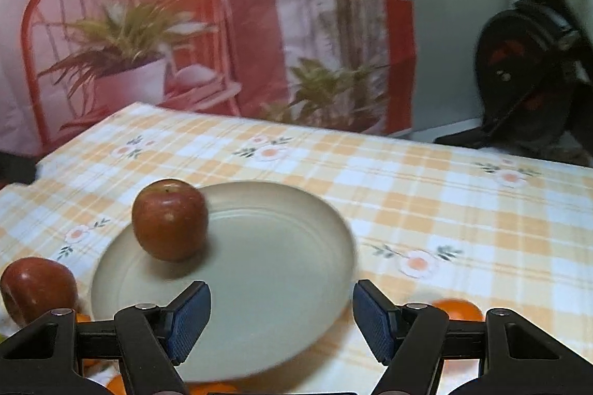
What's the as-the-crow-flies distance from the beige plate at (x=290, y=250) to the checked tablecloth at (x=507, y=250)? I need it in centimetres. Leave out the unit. 17.5
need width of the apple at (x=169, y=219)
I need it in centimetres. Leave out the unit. 5.9
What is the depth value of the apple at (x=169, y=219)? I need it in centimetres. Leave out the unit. 27.0
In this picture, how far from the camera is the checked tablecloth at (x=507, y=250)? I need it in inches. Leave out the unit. 10.5
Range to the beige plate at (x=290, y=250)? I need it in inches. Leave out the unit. 11.7
